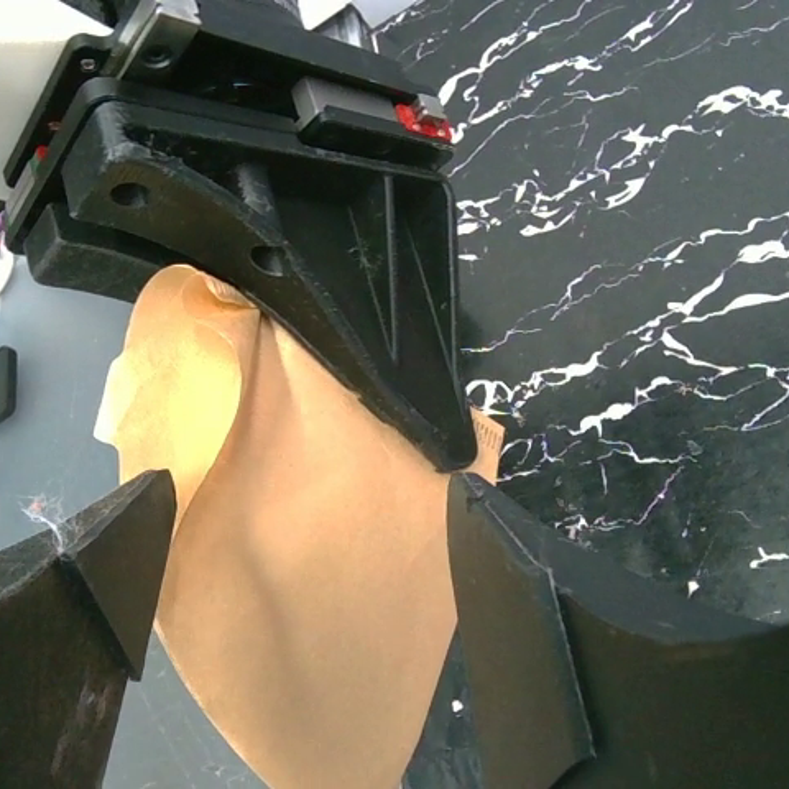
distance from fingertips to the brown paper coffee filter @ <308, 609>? 1.4 in
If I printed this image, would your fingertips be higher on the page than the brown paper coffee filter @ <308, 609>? yes
